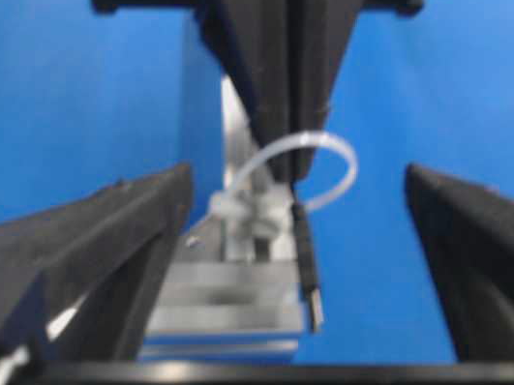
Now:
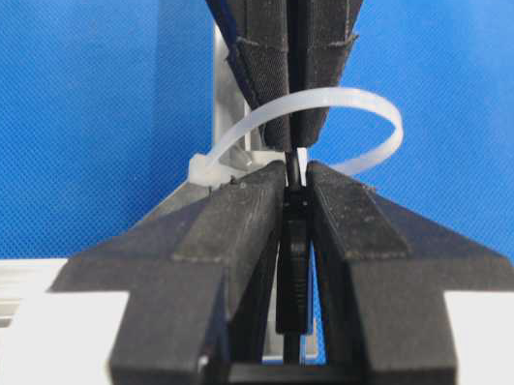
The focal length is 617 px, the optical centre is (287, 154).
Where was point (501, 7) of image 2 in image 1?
[435, 110]
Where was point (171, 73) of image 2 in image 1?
[192, 153]
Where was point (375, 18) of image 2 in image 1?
[341, 117]
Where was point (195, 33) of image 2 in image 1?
[209, 126]
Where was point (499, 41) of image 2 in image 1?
[434, 133]
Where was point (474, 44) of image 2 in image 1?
[416, 136]
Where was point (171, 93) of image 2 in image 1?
[192, 167]
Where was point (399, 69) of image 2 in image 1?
[360, 152]
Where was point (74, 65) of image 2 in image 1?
[119, 147]
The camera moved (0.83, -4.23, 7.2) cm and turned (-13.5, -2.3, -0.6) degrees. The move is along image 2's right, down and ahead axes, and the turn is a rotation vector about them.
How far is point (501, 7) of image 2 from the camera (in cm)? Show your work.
Match in image 1: (435, 110)
Lens distortion: small
Corrected for the turn = (435, 110) rotated by (13.5, 2.3, 0.6) degrees = (470, -41)
Parallax in y = -41 - 7 = -48 px
Pixels from centre = -41 - 154 = -195 px
Depth = (focal length * move down - pixels from centre * move ahead) / parallax = (617 * (-4.23) - (-195) * 7.2) / (-48) = (-2609.91 - (-1404)) / (-48) = -1205.91 / (-48) = 25.1 cm
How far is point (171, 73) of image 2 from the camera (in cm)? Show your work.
Match in image 1: (192, 153)
Lens distortion: small
Corrected for the turn = (192, 153) rotated by (13.5, 2.3, 0.6) degrees = (216, 4)
Parallax in y = 4 - 73 = -69 px
Pixels from centre = 4 - 154 = -150 px
Depth = (focal length * move down - pixels from centre * move ahead) / parallax = (617 * (-4.23) - (-150) * 7.2) / (-69) = (-2609.91 - (-1080)) / (-69) = -1529.91 / (-69) = 22.2 cm
